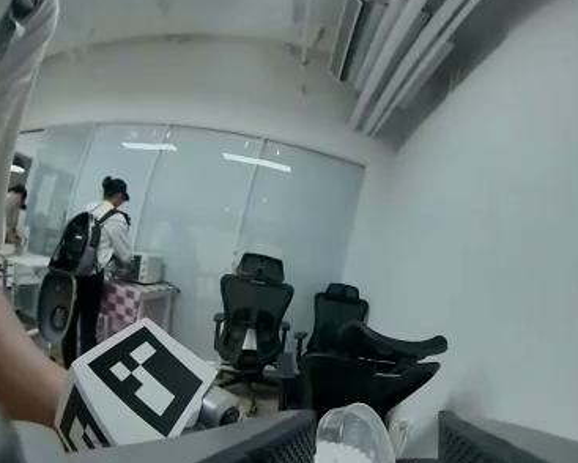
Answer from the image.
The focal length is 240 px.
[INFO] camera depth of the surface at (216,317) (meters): 2.02
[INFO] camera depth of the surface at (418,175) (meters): 1.73
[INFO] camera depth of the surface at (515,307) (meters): 0.51
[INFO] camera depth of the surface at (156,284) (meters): 2.39
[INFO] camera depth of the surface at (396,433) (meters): 0.94
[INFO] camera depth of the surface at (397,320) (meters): 1.38
